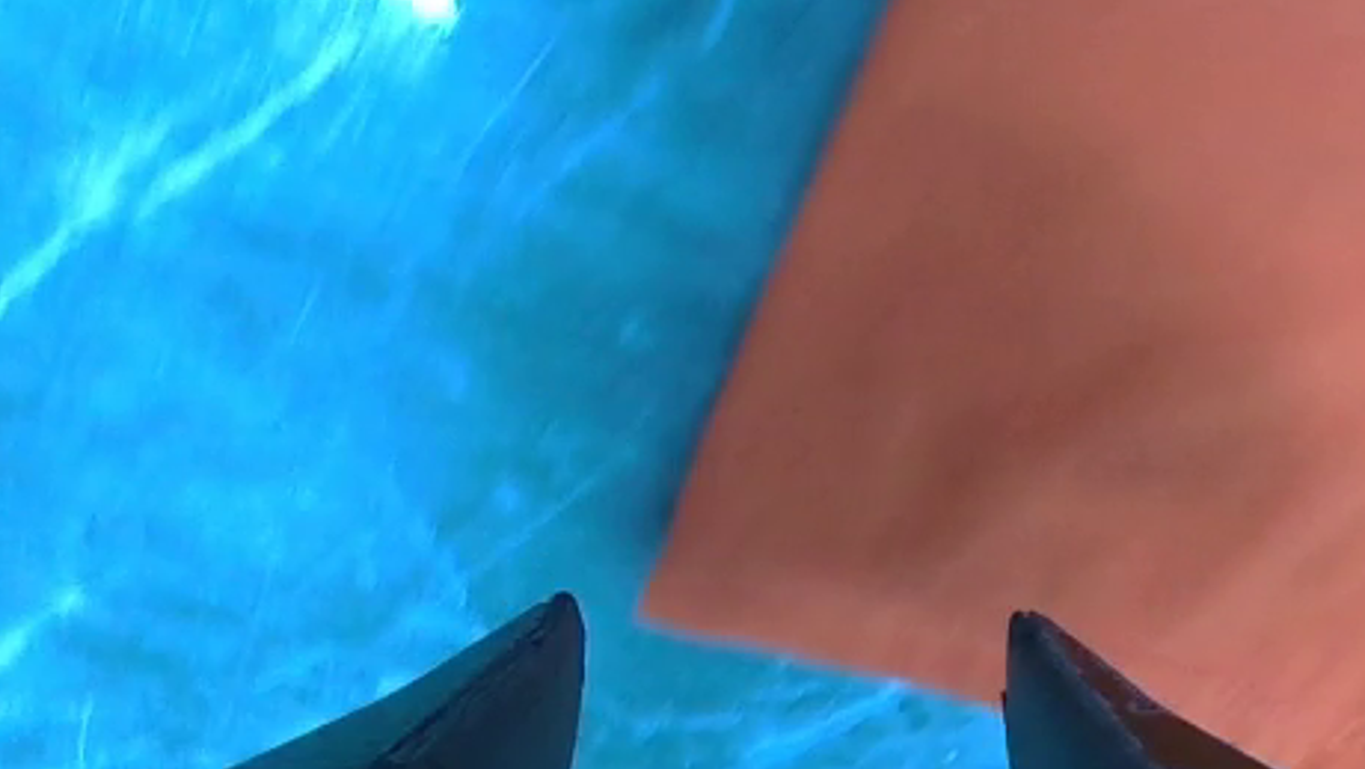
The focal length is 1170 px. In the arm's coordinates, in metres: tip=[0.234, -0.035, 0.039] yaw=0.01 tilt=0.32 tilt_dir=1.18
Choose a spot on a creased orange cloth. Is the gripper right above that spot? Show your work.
Creased orange cloth: at (1277, 301)
Where the gripper would land: (771, 490)
Offset right in the picture ≈ 0.072 m
Offset up in the picture ≈ 0.029 m
Picture right, in the arm's axes = (cos(yaw), sin(yaw)) = (cos(0.01), sin(0.01)) = (1.000, 0.010)
Picture up, in the arm's axes = (-sin(yaw), cos(yaw)) = (-0.010, 1.000)
Move = offset right × picture right + offset up × picture up = 0.072 × (1.000, 0.010) + 0.029 × (-0.010, 1.000) = (0.072, 0.030) m
Goal = tip + move = (0.234, -0.035) + (0.072, 0.030) = (0.306, -0.005) m
Length of the move = √(0.072² + 0.030²) = 0.078 m
Lined up (within 0.02 m)? 0.078 ≥ 0.02, so no
